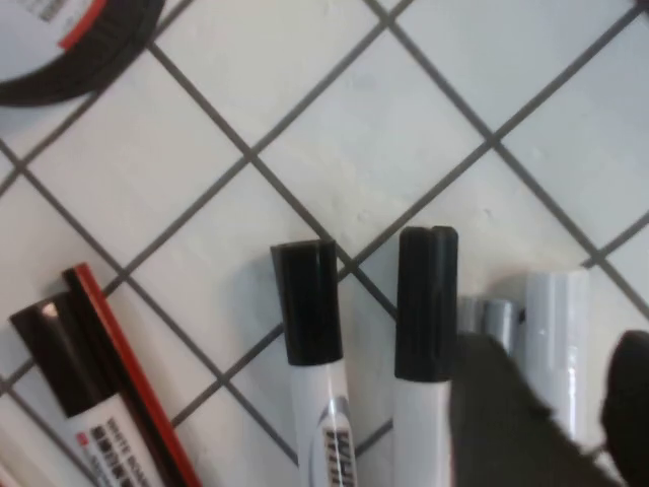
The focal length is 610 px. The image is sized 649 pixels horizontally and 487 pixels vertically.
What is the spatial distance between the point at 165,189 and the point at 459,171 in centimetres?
7.7

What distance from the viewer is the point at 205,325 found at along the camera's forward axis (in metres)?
0.17

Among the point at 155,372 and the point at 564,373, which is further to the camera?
the point at 155,372

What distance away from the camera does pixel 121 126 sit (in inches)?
6.42

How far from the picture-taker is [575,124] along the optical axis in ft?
0.50

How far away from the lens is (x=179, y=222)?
0.16m

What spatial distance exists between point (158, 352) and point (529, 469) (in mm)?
122

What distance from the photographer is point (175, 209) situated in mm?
164

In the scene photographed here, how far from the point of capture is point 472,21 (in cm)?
15.1

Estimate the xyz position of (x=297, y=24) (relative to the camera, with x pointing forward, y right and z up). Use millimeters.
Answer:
(155, -5, 57)

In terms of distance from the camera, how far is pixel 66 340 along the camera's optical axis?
157 mm

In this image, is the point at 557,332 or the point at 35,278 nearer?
the point at 557,332

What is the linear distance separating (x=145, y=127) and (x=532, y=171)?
100 mm

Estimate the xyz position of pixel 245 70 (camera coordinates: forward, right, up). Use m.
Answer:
(0.158, -0.018, 0.047)

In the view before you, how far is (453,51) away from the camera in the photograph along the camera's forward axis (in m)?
0.15

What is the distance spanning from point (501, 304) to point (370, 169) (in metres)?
0.05

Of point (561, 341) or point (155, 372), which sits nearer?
point (561, 341)

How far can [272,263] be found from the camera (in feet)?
0.54

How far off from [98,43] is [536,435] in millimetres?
125

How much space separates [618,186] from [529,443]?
3.92 inches

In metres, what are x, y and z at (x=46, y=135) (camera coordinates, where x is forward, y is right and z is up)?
(0.165, -0.072, 0.031)
